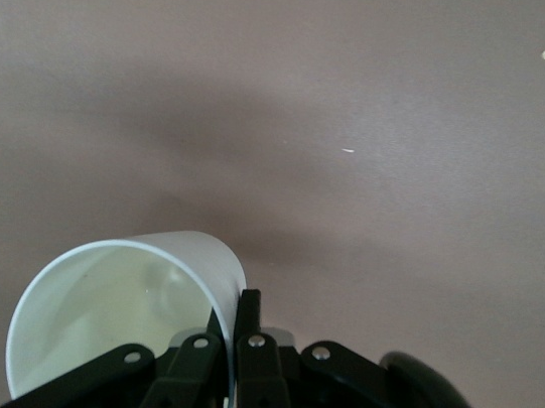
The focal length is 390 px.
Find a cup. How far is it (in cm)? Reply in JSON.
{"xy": [107, 294], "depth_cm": 17.9}
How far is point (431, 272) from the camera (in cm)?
24.1
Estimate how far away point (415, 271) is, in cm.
24.2
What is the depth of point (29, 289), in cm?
13.1
